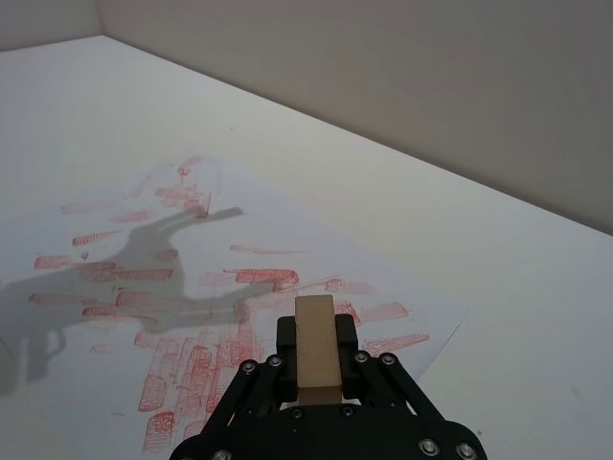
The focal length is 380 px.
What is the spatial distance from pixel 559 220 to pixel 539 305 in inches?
4.41

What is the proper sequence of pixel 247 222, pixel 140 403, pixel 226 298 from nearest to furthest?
pixel 140 403 → pixel 226 298 → pixel 247 222

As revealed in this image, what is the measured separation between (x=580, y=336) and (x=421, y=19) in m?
0.290

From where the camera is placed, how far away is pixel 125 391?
193mm

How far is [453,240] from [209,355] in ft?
0.658

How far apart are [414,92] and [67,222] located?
0.334 meters

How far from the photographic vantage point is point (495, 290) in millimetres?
258

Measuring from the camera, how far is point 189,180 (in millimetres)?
339

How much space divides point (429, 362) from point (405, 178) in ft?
0.641

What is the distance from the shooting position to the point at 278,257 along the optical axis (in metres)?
0.270

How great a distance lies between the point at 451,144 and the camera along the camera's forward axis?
376 millimetres

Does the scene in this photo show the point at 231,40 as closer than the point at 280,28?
No

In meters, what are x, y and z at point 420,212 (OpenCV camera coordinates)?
(0.095, -0.015, 0.322)

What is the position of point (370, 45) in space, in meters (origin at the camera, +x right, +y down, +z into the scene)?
(0.063, -0.189, 0.384)

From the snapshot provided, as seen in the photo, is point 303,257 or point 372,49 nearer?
point 303,257

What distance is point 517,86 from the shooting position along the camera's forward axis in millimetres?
319

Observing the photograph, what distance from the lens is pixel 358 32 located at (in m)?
0.385

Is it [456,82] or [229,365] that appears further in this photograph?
[456,82]

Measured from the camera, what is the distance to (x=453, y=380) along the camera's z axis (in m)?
0.206

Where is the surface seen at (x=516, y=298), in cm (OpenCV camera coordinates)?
(14.2, 4.6, 25.4)

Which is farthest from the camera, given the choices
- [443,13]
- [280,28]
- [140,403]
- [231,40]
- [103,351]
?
[231,40]

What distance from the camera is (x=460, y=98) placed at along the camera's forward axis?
35.2 centimetres
